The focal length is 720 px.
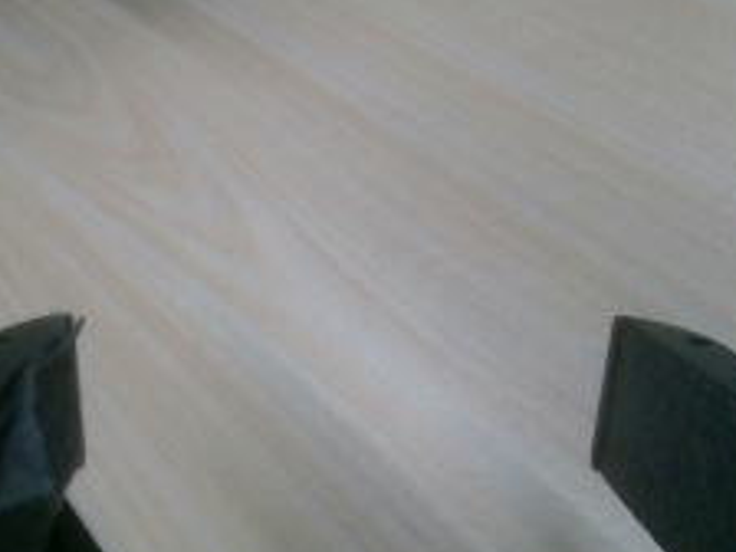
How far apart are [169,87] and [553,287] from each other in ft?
0.39

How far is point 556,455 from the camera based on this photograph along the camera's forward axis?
0.422ft

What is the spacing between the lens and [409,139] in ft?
0.57

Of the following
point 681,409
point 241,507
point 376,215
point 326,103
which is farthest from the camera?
point 326,103

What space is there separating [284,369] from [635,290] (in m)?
0.07

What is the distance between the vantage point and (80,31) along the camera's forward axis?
0.711 feet

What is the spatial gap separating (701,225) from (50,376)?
12.9cm

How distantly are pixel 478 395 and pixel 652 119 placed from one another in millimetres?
79

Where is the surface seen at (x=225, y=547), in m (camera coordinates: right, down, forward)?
(-0.026, 0.049, 0.124)

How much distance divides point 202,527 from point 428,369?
5.2cm

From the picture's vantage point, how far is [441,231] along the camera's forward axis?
0.16 metres

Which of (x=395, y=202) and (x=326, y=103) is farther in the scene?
(x=326, y=103)

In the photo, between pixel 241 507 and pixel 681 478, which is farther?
pixel 241 507

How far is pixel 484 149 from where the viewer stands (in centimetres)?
17.1

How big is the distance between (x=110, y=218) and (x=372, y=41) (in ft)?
0.28

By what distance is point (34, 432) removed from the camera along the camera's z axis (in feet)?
0.24

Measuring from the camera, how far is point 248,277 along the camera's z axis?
0.16 meters

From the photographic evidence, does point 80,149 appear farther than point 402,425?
Yes

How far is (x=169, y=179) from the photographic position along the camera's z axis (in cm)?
17.6

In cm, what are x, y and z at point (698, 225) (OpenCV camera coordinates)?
(6.5, -1.0, 15.3)

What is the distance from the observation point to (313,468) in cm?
13.1

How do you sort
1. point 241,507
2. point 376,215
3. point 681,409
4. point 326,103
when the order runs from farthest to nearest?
point 326,103
point 376,215
point 241,507
point 681,409

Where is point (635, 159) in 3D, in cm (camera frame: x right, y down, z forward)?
(5.7, -2.5, 16.5)
